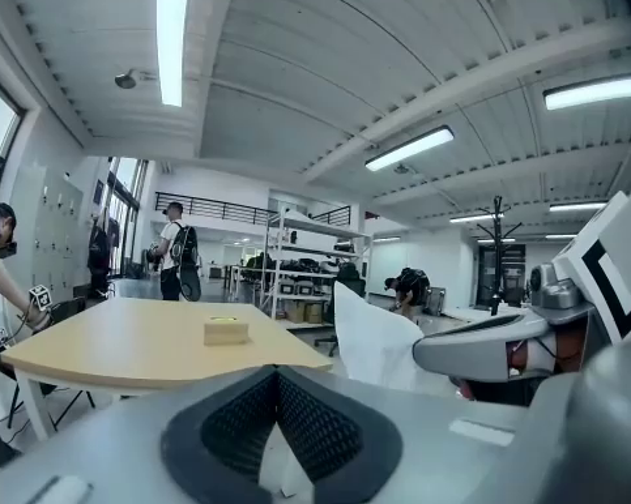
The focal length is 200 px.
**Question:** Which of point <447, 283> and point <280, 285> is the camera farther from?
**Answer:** Point <447, 283>.

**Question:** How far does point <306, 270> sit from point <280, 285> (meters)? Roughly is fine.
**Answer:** 0.5 m.

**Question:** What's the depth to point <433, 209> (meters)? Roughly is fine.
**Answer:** 4.8 m.

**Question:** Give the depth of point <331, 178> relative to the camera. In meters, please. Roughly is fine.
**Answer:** 3.7 m.

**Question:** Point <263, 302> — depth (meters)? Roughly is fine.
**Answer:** 3.1 m.

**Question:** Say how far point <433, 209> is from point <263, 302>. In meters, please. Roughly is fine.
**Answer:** 4.6 m.

